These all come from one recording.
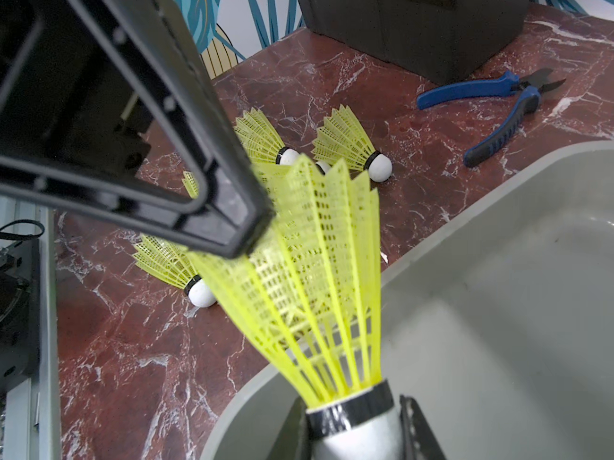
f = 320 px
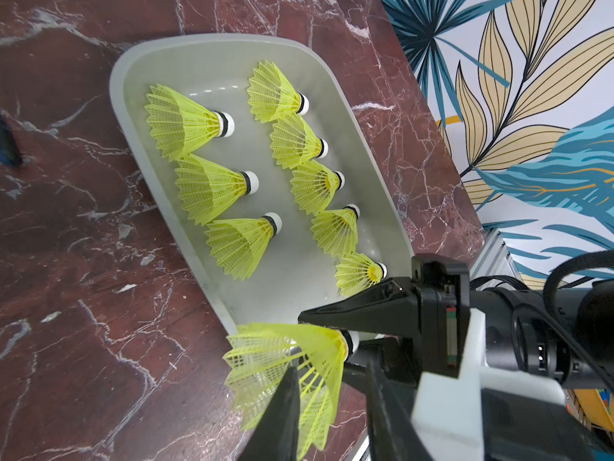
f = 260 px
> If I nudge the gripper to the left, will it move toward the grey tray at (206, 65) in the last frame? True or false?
true
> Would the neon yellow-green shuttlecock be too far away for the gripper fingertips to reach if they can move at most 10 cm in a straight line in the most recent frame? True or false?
true
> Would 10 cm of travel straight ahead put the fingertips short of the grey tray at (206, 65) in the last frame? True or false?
true
